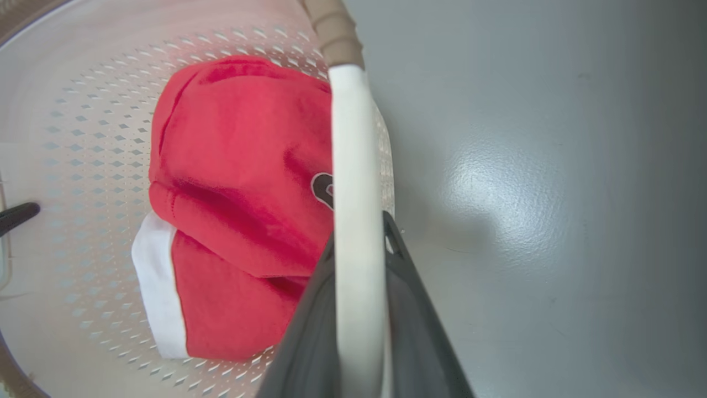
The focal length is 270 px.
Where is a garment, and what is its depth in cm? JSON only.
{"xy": [234, 232], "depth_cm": 14.9}
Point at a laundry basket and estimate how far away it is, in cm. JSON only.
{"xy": [72, 129], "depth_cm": 19.1}
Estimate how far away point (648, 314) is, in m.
0.161
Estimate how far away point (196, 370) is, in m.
0.184
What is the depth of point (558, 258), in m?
0.178
